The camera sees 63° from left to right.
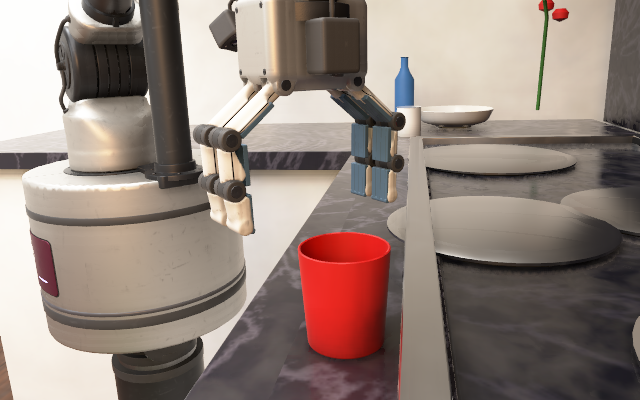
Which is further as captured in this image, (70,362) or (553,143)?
(70,362)

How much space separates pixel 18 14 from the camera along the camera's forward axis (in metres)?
2.302

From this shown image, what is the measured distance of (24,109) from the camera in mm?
2415

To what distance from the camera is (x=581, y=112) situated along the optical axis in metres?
2.008

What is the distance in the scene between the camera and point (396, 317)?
458 millimetres

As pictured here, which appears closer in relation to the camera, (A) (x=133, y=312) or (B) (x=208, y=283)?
(A) (x=133, y=312)

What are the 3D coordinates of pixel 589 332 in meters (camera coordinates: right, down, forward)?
(0.195, 0.096, 0.375)

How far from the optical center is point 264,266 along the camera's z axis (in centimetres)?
151.9

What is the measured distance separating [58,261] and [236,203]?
53.5cm

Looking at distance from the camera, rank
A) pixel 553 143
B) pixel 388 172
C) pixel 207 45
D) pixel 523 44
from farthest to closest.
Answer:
pixel 207 45 > pixel 523 44 > pixel 553 143 > pixel 388 172

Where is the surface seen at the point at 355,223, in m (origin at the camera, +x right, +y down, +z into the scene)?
(0.050, 0.033, 0.733)

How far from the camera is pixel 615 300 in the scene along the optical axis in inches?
16.66

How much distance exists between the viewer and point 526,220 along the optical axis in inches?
23.91

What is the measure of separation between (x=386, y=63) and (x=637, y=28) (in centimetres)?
87.0

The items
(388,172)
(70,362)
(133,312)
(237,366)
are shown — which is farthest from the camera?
(70,362)

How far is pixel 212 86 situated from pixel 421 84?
2.893 ft

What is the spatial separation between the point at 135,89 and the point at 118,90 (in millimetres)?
26

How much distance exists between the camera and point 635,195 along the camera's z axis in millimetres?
700

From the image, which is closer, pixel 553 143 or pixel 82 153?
pixel 82 153

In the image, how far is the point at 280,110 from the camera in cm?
220.8

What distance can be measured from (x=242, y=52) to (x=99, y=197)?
44.5 centimetres

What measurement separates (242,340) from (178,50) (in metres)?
0.460

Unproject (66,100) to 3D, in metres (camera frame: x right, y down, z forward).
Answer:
(-1.154, -0.453, 2.367)
